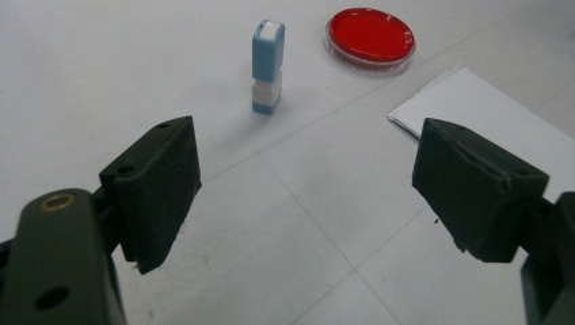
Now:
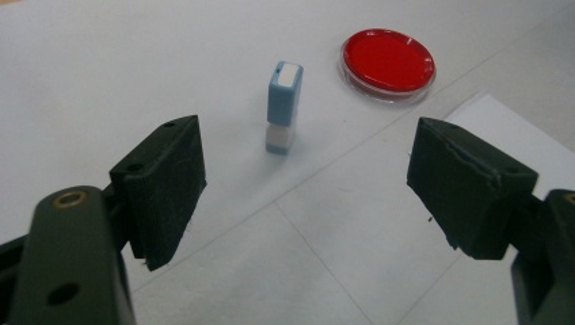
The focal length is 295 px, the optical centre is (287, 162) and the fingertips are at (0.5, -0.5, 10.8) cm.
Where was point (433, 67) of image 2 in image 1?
[412, 39]
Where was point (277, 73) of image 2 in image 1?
[260, 28]
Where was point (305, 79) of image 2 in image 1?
[292, 51]
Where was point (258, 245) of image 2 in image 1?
[242, 189]
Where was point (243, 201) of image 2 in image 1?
[229, 152]
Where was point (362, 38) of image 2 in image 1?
[346, 16]
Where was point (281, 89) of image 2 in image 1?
[263, 42]
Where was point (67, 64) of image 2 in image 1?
[69, 35]
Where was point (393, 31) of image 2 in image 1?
[374, 10]
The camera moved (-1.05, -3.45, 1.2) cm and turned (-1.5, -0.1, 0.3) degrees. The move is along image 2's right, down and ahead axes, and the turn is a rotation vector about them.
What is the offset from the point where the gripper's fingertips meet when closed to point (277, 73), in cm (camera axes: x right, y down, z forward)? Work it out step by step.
In image 1: (260, 28)
Lens distortion: small
With the camera's turn undone = (260, 28) rotated by (1.5, 0.1, -0.3) degrees = (259, 19)
Parallax in y = 19 - 73 = -54 px
Pixels from centre = 19 - 162 = -143 px
Depth = (focal length × move down - pixels from centre × move ahead) / parallax = (295 × (-3.45) - (-143) × 1.2) / (-54) = (-1017.75 - (-171.6)) / (-54) = -846.15 / (-54) = 15.7 cm
Right of the camera = (x - centre x) × depth / focal length = (277 - 287) × 15.7 / 295 = -0.5 cm
Down from the camera = (y - centre y) × depth / focal length = (73 - 162) × 15.7 / 295 = -4.7 cm
Offset = (right, down, depth) - fingertips = (-0.5, -4.7, 15.7) - (0.5, -0.5, 10.8) = (-1.0, -4.2, 4.9) cm
Would the fingertips close on that exact spot? no
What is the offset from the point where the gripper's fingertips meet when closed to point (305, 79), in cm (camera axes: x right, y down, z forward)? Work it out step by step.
In image 1: (292, 51)
Lens distortion: small
With the camera's turn undone = (292, 51) rotated by (1.5, 0.1, -0.3) degrees = (292, 42)
Parallax in y = 42 - 79 = -37 px
Pixels from centre = 42 - 162 = -120 px
Depth = (focal length × move down - pixels from centre × move ahead) / parallax = (295 × (-3.45) - (-120) × 1.2) / (-37) = (-1017.75 - (-144)) / (-37) = -873.75 / (-37) = 23.6 cm
Right of the camera = (x - centre x) × depth / focal length = (305 - 287) × 23.6 / 295 = 1.4 cm
Down from the camera = (y - centre y) × depth / focal length = (79 - 162) × 23.6 / 295 = -6.6 cm
Offset = (right, down, depth) - fingertips = (1.4, -6.6, 23.6) - (0.5, -0.5, 10.8) = (0.9, -6.1, 12.8) cm
Would the fingertips close on that exact spot? no
